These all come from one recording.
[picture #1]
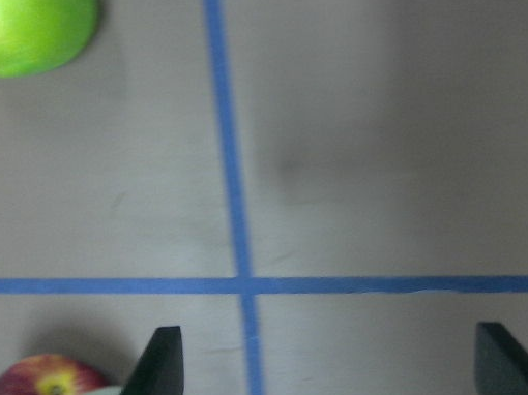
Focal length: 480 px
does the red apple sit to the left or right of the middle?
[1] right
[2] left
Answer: 2
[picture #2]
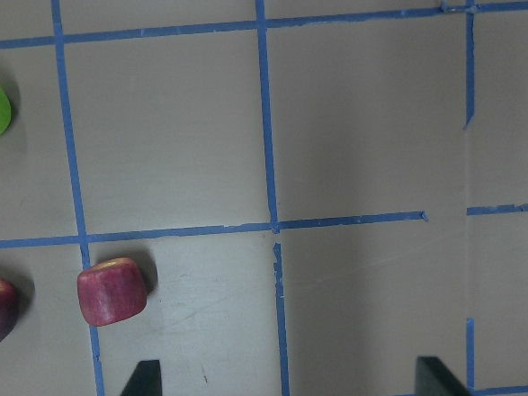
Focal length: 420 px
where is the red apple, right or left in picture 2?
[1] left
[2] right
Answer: 1
